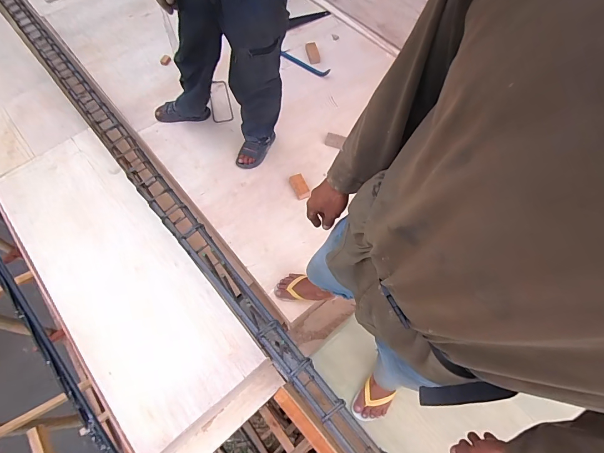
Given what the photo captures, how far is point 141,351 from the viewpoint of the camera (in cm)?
128.2

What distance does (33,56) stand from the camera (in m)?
1.98

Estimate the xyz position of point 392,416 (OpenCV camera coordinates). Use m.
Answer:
(0.318, 0.669, 1.161)

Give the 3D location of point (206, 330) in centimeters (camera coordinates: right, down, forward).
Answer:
(-37.9, 41.2, 131.0)

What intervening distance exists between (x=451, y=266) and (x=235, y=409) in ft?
4.85

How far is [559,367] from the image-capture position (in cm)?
20.9

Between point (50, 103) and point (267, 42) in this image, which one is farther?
point (50, 103)

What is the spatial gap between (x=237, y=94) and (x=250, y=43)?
25.9 cm

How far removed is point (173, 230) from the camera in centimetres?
123.7

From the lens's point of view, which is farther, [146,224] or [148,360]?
[146,224]

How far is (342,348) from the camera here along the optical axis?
48.70 inches

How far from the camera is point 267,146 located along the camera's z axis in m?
1.66

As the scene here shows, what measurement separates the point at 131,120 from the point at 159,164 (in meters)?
0.35

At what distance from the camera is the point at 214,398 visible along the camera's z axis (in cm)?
116.3

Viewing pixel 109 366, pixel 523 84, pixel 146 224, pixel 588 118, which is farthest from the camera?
pixel 146 224

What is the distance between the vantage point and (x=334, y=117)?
69.88 inches

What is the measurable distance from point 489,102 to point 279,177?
57.22 inches

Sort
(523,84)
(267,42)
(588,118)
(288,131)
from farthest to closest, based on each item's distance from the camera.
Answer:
(288,131) → (267,42) → (523,84) → (588,118)

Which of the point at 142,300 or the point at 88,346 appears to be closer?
the point at 88,346

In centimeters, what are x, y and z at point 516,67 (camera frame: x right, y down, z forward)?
(10.5, -7.8, 16.1)

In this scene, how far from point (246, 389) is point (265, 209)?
809 mm

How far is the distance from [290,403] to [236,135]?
4.167 ft

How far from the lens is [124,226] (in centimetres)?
146.9
